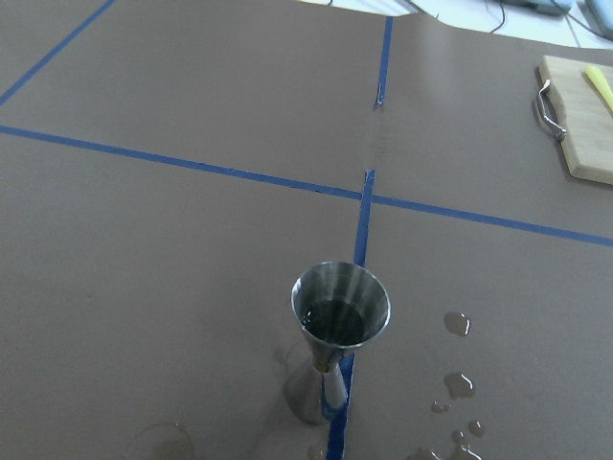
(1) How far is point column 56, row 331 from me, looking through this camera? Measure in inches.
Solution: 12.5
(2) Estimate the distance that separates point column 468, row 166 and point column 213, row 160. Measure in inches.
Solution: 10.5
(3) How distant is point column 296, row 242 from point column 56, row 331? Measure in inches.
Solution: 7.6
